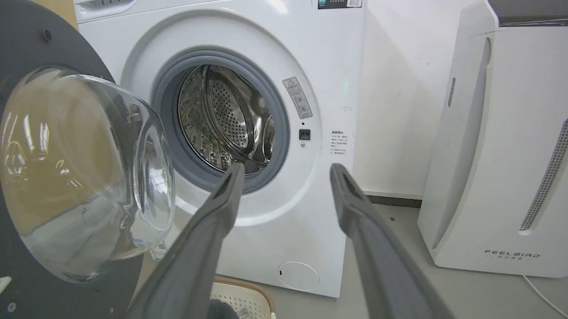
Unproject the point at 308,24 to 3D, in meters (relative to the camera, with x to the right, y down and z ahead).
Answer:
(0.041, -0.214, 0.348)

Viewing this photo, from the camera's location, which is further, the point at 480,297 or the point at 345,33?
the point at 480,297

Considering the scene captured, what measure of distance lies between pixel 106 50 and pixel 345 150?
1.798 feet

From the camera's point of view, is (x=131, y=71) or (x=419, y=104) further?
(x=419, y=104)

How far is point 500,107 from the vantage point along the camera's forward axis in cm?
45.1

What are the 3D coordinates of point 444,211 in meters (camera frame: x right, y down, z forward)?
(0.475, 0.160, 0.629)

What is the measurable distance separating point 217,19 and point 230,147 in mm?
582

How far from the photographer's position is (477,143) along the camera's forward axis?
505 millimetres

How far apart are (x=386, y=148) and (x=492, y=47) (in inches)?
19.39

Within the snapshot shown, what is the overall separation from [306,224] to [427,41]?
0.727 meters

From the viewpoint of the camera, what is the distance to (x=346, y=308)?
0.581 metres

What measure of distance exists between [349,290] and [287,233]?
0.956ft

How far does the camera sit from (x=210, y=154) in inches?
32.06

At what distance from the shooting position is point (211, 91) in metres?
0.865

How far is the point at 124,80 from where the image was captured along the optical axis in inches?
19.03

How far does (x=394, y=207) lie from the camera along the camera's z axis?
97.3 centimetres

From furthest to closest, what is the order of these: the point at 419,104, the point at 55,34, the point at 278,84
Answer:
1. the point at 419,104
2. the point at 278,84
3. the point at 55,34

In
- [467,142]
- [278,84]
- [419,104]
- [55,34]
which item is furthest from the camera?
[419,104]

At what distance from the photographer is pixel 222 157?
85.7 centimetres

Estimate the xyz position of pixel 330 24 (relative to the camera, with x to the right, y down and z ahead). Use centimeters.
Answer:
(7.5, -20.9, 34.0)

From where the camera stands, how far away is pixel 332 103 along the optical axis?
1.264ft

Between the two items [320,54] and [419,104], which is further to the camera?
[419,104]

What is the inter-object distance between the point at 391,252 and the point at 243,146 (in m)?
0.868
